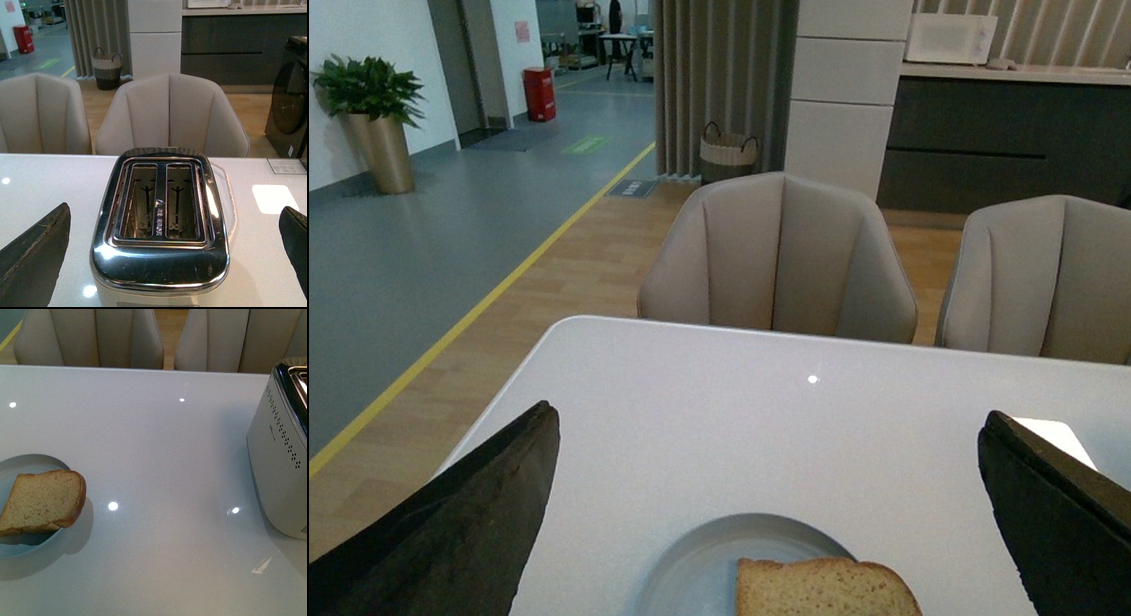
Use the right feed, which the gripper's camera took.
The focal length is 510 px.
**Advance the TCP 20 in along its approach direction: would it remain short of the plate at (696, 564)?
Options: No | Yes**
No

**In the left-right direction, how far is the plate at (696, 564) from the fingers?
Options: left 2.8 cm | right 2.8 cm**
left 2.8 cm

